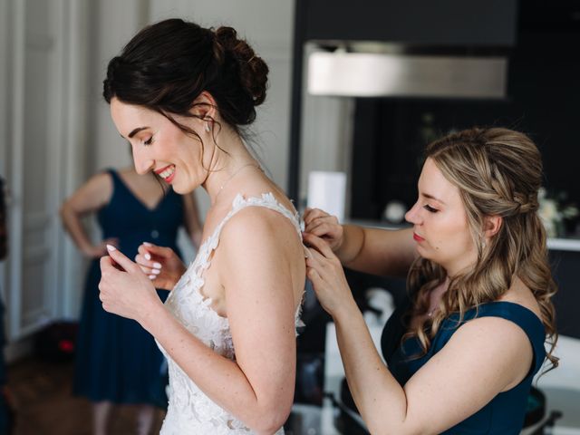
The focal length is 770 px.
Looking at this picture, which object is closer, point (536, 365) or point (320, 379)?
point (536, 365)

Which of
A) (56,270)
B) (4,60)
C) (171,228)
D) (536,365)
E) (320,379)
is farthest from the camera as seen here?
(56,270)

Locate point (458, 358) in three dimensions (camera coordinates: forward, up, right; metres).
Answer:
(1.44, -0.26, 0.32)

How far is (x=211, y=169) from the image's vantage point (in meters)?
1.49

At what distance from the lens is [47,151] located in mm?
5367

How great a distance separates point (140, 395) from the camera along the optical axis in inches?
148

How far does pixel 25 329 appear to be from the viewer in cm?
522

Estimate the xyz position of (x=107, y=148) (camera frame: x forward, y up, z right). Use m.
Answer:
(5.81, 0.53, -1.38)

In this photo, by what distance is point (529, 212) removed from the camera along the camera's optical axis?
159 cm

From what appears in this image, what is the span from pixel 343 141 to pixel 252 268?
5279 millimetres

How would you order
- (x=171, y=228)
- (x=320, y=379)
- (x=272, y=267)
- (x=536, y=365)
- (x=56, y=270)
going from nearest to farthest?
(x=272, y=267)
(x=536, y=365)
(x=320, y=379)
(x=171, y=228)
(x=56, y=270)

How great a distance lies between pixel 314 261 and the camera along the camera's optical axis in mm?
1506

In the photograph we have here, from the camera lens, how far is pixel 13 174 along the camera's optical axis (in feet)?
16.1

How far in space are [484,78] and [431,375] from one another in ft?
11.7

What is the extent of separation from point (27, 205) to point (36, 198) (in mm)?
105

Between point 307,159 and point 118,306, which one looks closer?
point 118,306

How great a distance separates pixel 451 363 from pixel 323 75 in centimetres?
360

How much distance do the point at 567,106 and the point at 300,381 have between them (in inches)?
217

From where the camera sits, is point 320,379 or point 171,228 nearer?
point 320,379

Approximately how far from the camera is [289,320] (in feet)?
4.21

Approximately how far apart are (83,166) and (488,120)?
149 inches

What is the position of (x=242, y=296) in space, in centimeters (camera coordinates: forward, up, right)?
(127, -13, -8)

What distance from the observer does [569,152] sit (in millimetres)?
7352
